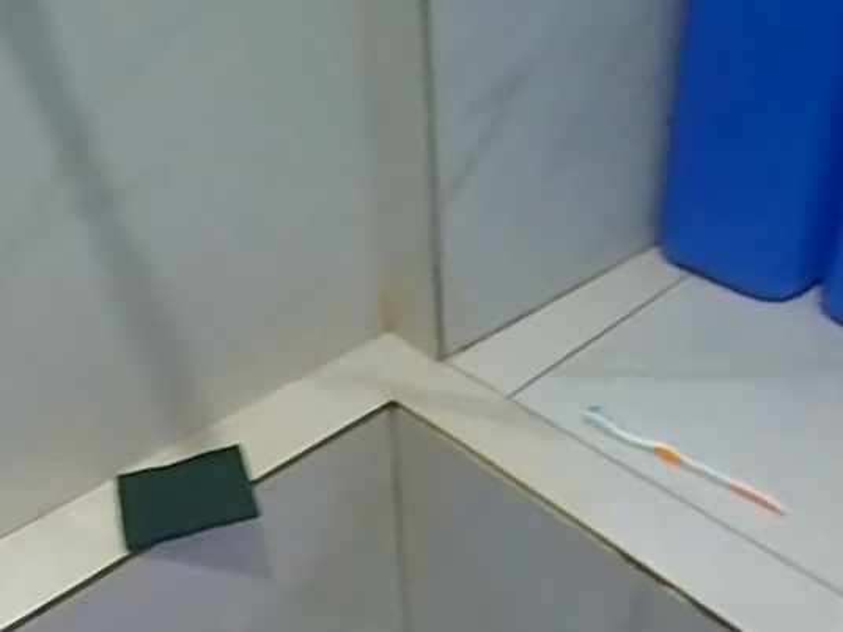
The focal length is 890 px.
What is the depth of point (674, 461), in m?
0.712
